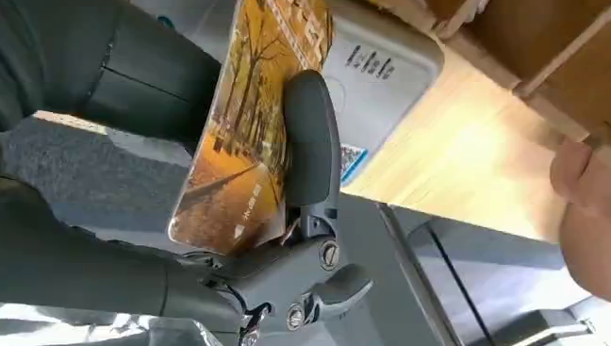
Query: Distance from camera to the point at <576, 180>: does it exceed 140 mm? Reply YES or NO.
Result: YES.
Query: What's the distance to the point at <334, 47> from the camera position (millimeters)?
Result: 169
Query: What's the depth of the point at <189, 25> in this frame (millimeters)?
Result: 149
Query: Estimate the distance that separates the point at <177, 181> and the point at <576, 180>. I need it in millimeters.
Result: 1195
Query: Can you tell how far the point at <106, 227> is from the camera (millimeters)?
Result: 1371
